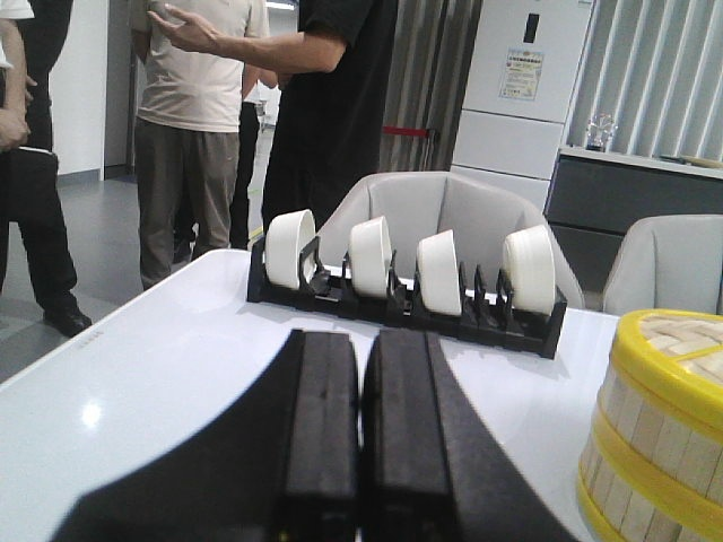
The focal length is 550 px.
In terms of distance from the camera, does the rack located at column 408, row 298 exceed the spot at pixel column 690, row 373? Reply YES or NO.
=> YES
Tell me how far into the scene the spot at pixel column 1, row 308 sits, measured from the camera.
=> 2.356 metres
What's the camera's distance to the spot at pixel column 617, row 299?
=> 0.962 metres
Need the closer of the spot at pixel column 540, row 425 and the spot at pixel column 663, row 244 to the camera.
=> The spot at pixel column 540, row 425
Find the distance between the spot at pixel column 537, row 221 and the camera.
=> 1.014 metres
